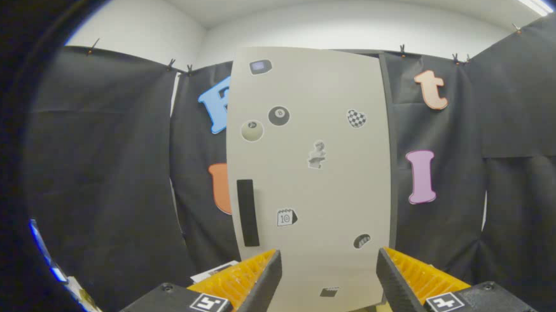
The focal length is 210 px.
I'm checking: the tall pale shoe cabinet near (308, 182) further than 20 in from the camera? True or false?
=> false
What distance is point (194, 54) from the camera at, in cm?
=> 142.4 cm, roughly.
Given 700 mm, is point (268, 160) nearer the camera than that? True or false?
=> true
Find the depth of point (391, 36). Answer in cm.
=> It's about 99.0 cm away.
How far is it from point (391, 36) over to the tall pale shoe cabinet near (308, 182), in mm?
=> Close to 1329 mm.
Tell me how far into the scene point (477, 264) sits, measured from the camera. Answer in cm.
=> The depth is 59.2 cm.
